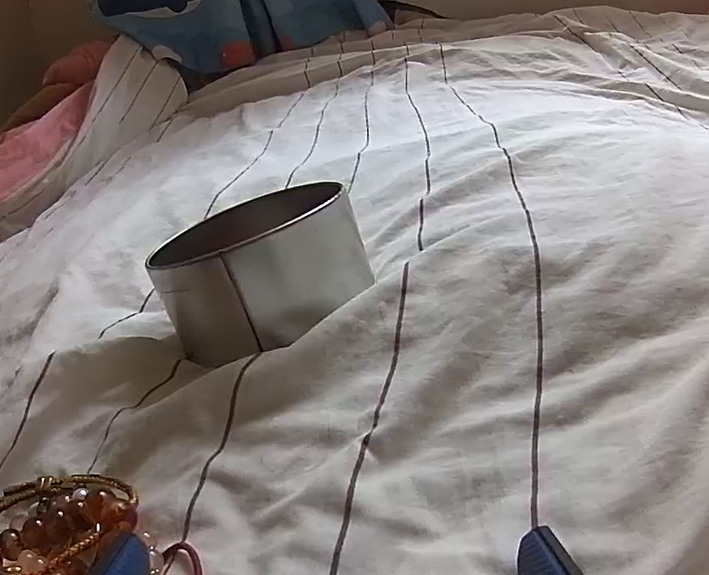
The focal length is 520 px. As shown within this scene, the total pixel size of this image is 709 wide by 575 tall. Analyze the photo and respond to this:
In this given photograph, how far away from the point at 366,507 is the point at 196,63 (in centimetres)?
98.2

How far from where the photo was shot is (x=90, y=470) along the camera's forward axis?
6.74 inches

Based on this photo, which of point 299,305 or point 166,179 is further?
point 166,179

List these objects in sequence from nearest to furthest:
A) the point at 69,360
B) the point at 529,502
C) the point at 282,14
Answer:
the point at 529,502 → the point at 69,360 → the point at 282,14

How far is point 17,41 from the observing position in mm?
1005

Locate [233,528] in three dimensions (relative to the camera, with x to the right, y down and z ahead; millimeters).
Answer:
(-37, 72, 140)

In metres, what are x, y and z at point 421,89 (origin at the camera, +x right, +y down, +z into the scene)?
(0.085, -0.259, 0.631)

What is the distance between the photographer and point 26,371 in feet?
0.619

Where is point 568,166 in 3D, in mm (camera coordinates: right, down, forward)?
(132, -81, 298)

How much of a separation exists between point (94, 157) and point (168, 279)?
61.2 centimetres

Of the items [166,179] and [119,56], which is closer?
[166,179]

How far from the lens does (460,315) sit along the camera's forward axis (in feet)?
0.624

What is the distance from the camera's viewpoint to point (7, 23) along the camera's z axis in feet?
3.190

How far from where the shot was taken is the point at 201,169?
1.702ft

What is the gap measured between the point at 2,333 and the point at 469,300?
289 millimetres

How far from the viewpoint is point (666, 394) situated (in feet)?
0.462

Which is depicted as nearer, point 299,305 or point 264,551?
point 264,551

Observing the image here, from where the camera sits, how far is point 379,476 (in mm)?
146

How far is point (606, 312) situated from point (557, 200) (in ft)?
0.313

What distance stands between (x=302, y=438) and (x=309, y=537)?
0.039m

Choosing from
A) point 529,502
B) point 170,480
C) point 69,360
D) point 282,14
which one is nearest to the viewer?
point 529,502

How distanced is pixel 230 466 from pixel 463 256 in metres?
0.127

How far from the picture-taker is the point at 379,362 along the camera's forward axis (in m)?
0.187
